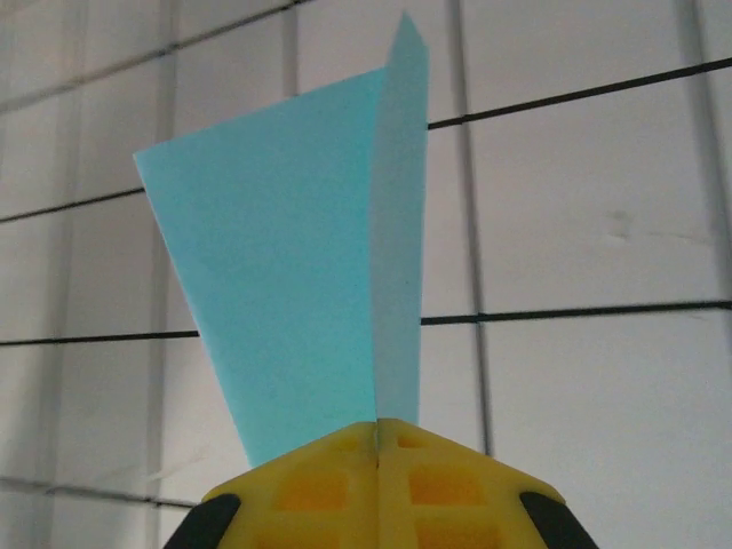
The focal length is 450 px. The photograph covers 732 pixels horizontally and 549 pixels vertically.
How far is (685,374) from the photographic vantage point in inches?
7.07

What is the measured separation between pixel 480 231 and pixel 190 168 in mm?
148

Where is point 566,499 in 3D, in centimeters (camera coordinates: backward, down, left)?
(-19.0, 9.3, -8.5)

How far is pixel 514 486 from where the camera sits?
64mm

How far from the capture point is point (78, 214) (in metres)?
0.330

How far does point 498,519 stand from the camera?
0.187 feet

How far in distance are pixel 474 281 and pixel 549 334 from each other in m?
0.041

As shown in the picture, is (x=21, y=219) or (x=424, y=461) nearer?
(x=424, y=461)

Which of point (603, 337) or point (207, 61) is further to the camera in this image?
point (207, 61)

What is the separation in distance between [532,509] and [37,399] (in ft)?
1.225

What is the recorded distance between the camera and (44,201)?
34.8 centimetres

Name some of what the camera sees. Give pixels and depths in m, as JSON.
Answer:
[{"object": "thin light-cyan creased paper plane", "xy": [300, 257], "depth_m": 0.114}]

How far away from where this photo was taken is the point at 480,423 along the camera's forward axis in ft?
0.678

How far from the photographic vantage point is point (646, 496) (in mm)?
179

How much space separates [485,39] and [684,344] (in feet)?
0.559

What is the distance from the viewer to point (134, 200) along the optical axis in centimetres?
31.0

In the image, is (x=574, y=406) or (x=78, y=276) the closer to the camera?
(x=574, y=406)

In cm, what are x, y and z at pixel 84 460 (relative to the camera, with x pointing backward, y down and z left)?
(-29.7, 12.0, 18.7)
